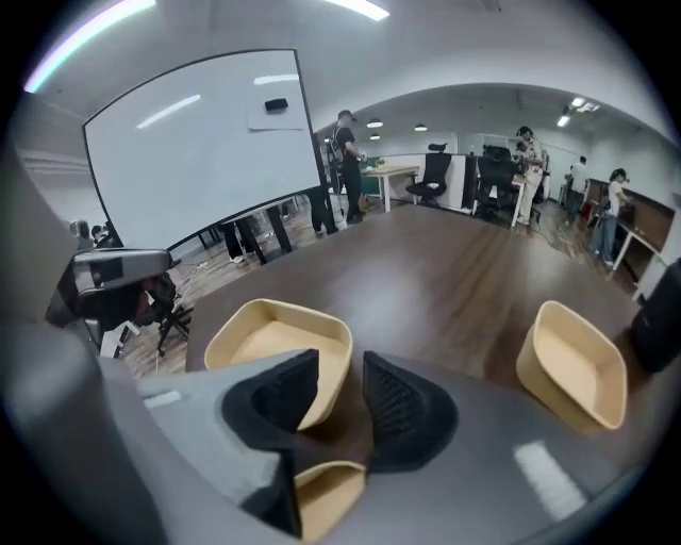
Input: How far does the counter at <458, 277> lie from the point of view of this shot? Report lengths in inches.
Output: 9.5 inches
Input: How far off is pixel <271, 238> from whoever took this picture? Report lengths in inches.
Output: 104.8 inches
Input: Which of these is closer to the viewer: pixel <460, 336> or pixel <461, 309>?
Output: Pixel <460, 336>
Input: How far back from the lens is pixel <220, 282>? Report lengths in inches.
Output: 74.8 inches
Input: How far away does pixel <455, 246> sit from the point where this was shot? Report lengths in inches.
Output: 12.4 inches
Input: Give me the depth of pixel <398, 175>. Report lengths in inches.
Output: 107.7 inches
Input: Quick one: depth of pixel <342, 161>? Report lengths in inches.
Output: 82.0 inches
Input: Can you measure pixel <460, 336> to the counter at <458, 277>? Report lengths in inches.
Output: 4.7 inches
